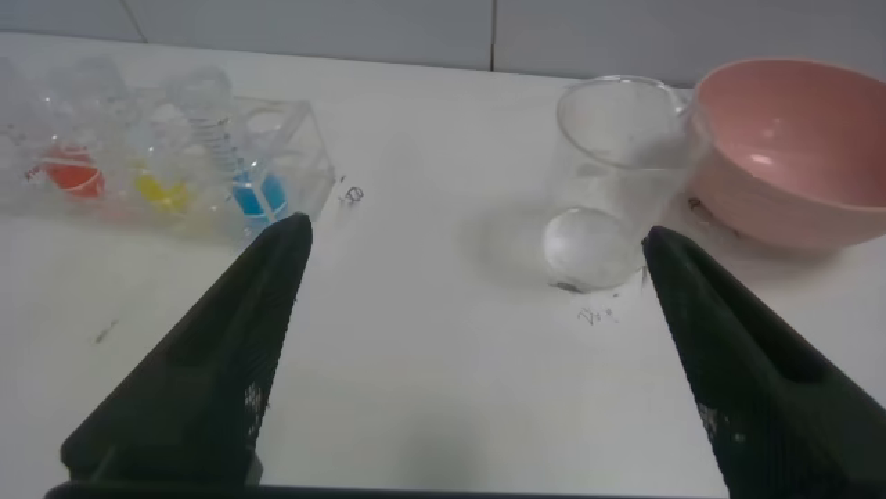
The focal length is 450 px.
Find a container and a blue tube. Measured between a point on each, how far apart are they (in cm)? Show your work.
Container: at (612, 173), depth ≈ 22.6 cm
Blue tube: at (247, 165), depth ≈ 26.9 cm
Gap across the image ≈ 20.3 cm
Depth gap = 26.9 − 22.6 = 4.3 cm
Distance = √(gap across the image² + depth gap²) = √(20.3² + 4.3²) = 20.8 cm
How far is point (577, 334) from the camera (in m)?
0.27
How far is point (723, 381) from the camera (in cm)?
8.6
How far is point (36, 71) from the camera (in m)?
0.47
